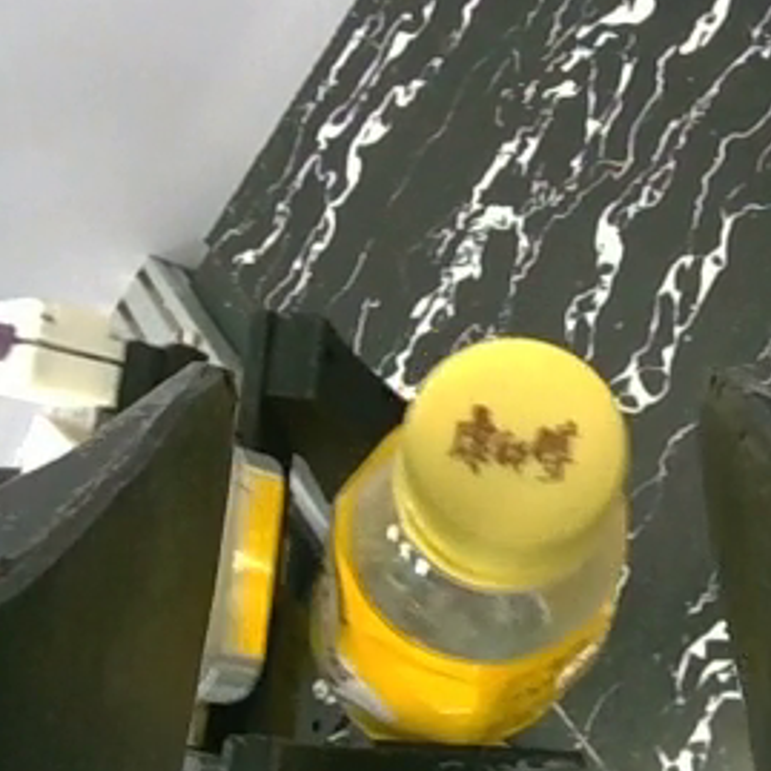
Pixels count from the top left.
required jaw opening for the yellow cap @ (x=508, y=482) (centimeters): 2.9
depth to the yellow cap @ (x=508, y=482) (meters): 0.147
